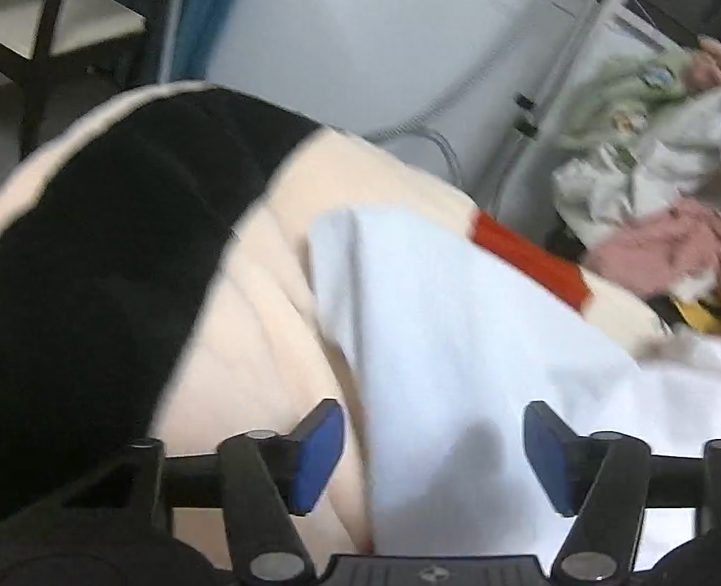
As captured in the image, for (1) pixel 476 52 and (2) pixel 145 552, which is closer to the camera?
(2) pixel 145 552

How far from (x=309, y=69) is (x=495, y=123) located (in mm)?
554

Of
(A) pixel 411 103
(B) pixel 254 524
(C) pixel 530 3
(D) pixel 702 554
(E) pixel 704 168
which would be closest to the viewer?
(D) pixel 702 554

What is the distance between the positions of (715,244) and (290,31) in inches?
48.46

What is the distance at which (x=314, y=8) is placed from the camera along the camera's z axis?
1.349m

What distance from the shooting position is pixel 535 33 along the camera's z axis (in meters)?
1.183

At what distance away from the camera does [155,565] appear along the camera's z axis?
0.060 meters

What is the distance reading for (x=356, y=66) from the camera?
1385mm

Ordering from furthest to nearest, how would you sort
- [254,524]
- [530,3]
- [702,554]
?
[530,3], [254,524], [702,554]

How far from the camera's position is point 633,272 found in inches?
33.32

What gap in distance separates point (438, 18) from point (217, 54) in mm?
687

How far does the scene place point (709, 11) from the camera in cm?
106.9

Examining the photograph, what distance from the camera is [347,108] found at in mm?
1453

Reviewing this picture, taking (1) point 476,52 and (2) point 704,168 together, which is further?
(1) point 476,52

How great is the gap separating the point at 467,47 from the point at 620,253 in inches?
28.00

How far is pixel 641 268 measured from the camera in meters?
0.841

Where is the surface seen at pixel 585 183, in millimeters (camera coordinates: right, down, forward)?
(483, -240, 1067)

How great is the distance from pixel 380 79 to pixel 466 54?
247 mm

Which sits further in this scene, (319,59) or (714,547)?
(319,59)

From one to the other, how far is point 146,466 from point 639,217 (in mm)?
970

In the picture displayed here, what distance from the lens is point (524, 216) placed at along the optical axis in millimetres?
1228

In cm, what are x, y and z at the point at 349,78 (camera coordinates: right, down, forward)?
(-4.4, -59.6, 140.9)

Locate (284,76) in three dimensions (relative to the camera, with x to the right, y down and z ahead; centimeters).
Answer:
(-23.5, -62.9, 146.7)
